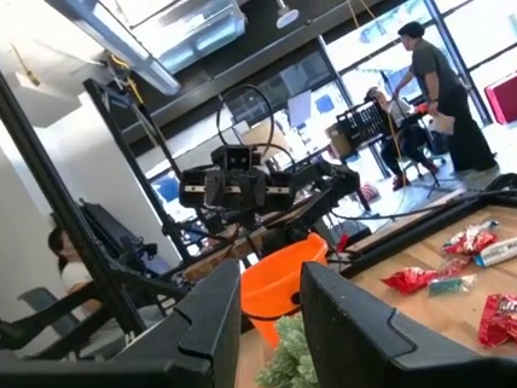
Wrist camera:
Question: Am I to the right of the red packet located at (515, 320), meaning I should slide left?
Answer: No

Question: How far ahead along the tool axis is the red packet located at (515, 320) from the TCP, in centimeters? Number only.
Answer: 22.3

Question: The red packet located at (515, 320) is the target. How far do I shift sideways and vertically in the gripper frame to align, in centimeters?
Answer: 25.2 to the right, 17.2 down

